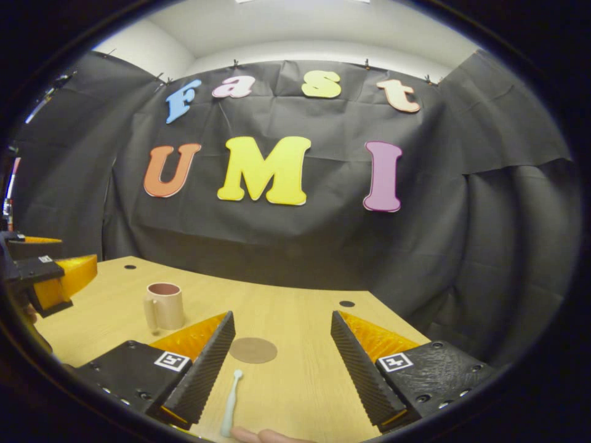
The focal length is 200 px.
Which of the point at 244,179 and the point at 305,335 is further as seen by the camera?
the point at 244,179

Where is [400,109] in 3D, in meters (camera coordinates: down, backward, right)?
(-0.588, -0.674, 0.491)

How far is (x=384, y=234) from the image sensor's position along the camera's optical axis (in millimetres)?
706

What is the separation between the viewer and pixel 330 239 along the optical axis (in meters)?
0.73

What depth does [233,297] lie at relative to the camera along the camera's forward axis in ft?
1.90

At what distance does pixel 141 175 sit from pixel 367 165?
43.44 inches

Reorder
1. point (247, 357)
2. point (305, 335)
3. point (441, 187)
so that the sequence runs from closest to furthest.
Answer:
point (247, 357) < point (305, 335) < point (441, 187)

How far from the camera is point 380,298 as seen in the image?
71.2 cm

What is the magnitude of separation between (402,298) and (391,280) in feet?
0.38

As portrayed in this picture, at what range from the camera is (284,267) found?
75.0 centimetres

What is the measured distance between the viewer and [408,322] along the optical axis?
68.0 cm

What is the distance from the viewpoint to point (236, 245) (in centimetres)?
74.9

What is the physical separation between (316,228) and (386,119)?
64.4 centimetres

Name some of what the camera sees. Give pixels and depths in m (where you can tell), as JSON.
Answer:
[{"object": "pale toothbrush", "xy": [231, 404]}, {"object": "round brown coaster", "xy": [253, 350], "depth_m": 0.311}, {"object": "cup", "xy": [164, 305], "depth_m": 0.290}]

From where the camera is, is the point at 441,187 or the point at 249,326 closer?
the point at 249,326

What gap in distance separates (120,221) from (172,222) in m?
0.40

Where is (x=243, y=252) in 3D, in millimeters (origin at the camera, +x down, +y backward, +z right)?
(139, -750, -205)

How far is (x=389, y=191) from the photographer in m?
0.68
